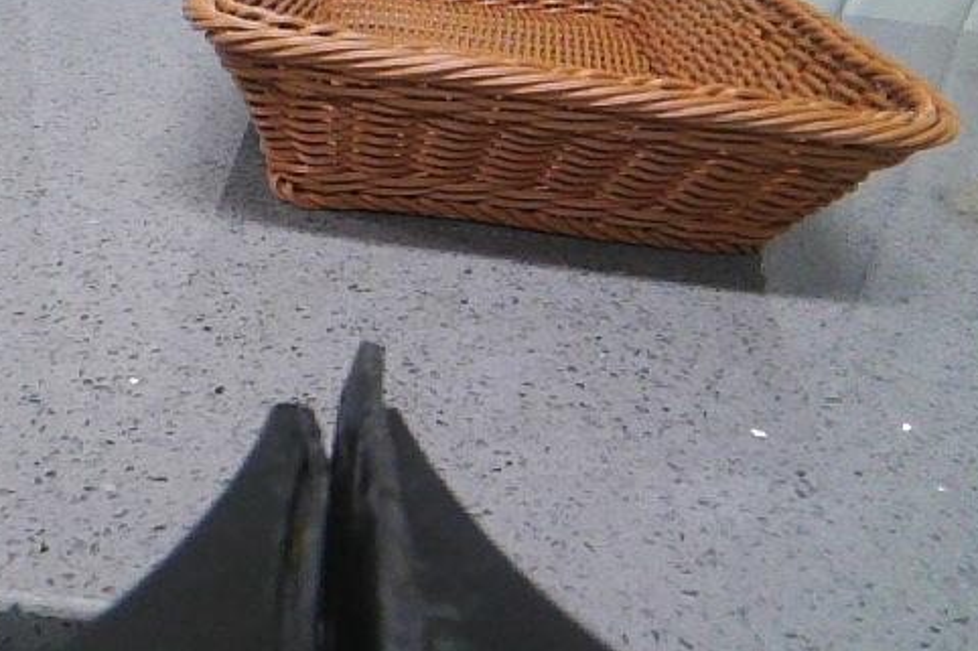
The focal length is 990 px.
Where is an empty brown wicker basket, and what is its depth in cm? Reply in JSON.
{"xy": [546, 74], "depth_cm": 28.3}
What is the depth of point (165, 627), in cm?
6.4
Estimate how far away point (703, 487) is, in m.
0.233
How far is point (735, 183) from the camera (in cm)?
31.1
